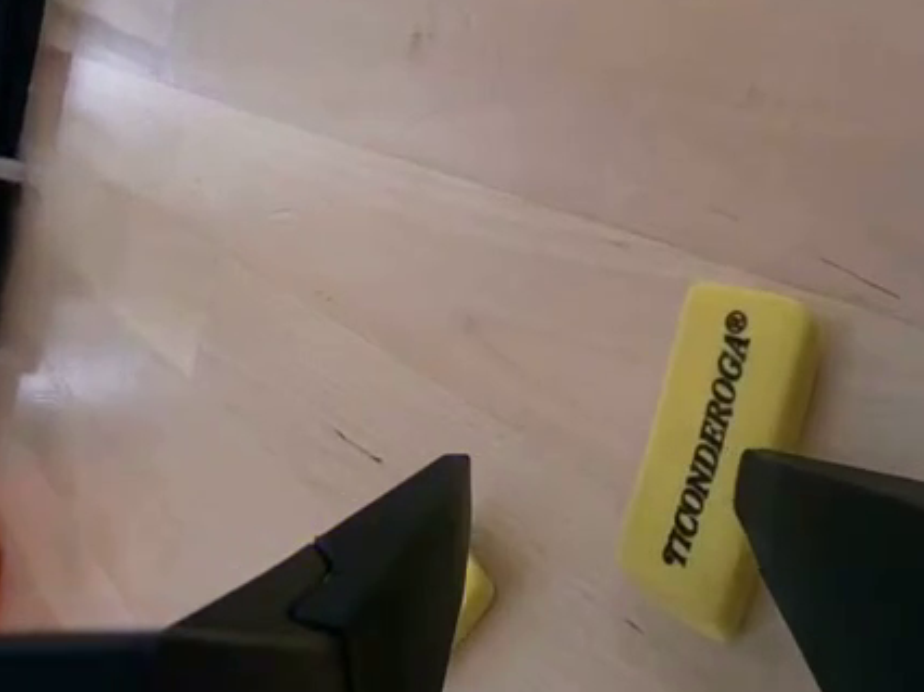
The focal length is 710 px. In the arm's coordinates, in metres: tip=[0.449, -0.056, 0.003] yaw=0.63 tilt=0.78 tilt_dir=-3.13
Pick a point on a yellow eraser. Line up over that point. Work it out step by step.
Yellow eraser: pixel (742, 361)
Where the gripper would land: (656, 478)
Error right in the image ≈ 0.015 m
Error up in the image ≈ 0.019 m
Image right, in the arm's axes = (cos(yaw), sin(yaw)) = (cos(0.63), sin(0.63)) = (0.808, 0.589)
Image up, in the arm's axes = (-sin(yaw), cos(yaw)) = (-0.589, 0.808)
Move = error right × image right + error up × image up = 0.015 × (0.808, 0.589) + 0.019 × (-0.589, 0.808) = (0.001, 0.024) m
Goal = tip + move = (0.449, -0.056) + (0.001, 0.024) = (0.450, -0.032) m
Length of the move = √(0.001² + 0.024²) = 0.024 m
Lined up to begin with (within 0.02 m)? 0.024 ≥ 0.02, so no
